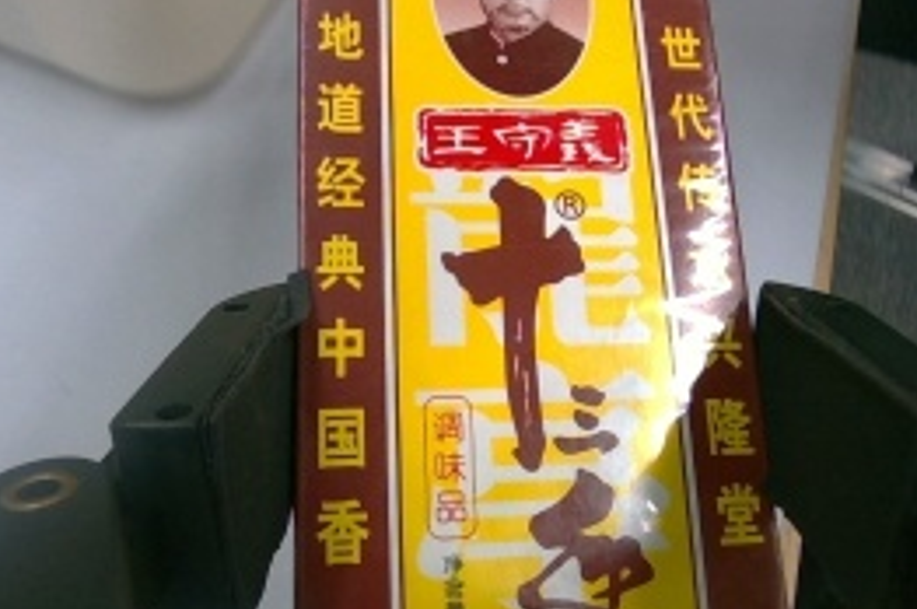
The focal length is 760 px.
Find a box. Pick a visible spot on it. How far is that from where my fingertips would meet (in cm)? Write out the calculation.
Where the fingertips would meet: at (516, 342), depth ≈ 10.8 cm
Box: at (537, 519), depth ≈ 8.0 cm
Ahead = object depth - fingertip depth = 8.0 - 10.8 = -2.8 cm
Right of the fingertips ≈ 0.1 cm
Down from the fingertips ≈ 2.0 cm
Distance = √(ahead² + right² + down²) = √((-2.8)² + 0.1² + 2.0²) = 3.4 cm
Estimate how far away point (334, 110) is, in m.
0.088
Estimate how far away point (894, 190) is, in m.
1.221
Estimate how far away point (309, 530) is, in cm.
7.8
